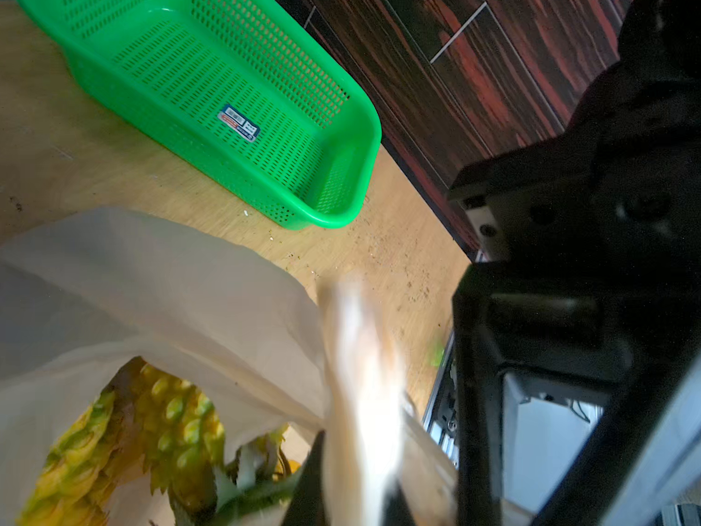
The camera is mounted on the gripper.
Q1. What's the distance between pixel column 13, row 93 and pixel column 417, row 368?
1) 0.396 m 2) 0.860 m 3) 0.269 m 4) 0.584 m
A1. 4

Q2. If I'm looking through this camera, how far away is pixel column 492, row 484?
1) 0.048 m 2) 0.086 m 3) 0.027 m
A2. 2

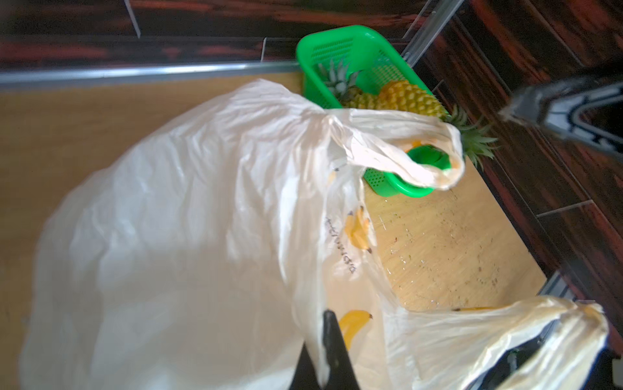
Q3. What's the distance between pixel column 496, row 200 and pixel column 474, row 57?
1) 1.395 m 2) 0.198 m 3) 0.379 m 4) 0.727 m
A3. 3

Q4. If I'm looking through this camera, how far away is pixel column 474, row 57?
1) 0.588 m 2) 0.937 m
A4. 1

